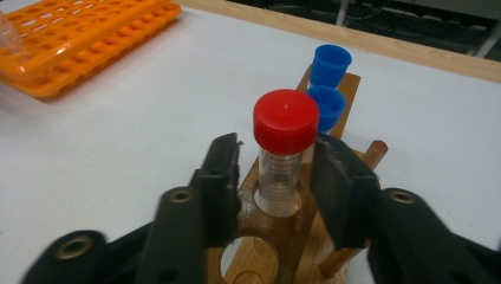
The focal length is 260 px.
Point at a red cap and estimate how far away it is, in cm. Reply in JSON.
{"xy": [286, 109], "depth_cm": 6.9}
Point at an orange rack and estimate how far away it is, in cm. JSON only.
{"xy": [77, 32], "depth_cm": 28.2}
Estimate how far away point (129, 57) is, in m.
0.33
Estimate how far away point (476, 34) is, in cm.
159.1
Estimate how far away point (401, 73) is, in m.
0.31
